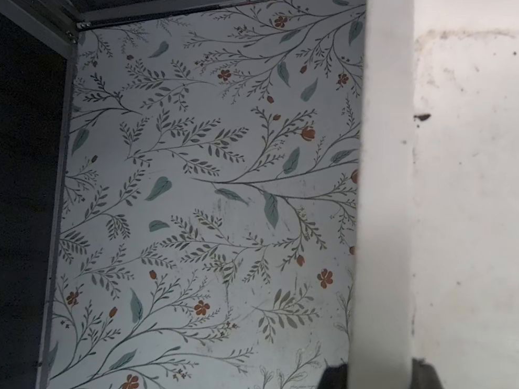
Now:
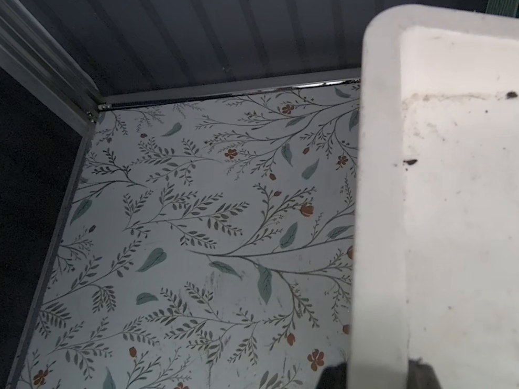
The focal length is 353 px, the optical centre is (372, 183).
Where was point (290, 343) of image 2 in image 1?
[300, 264]
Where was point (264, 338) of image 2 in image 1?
[274, 260]
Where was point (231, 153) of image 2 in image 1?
[224, 74]
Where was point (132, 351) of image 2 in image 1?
[152, 274]
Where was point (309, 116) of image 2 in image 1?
[304, 29]
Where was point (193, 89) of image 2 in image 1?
[176, 1]
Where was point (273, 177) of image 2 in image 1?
[271, 99]
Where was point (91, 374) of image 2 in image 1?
[118, 295]
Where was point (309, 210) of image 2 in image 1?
[311, 134]
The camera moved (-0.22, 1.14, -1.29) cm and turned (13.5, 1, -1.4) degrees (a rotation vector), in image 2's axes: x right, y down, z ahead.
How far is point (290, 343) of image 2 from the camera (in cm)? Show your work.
In image 1: (300, 264)
Lens distortion: small, but non-square pixels can throw off triangulation
Depth by eye ≈ 35.2 cm
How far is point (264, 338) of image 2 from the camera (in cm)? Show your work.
In image 1: (274, 260)
Lens distortion: small, but non-square pixels can throw off triangulation
Depth by eye ≈ 35.5 cm
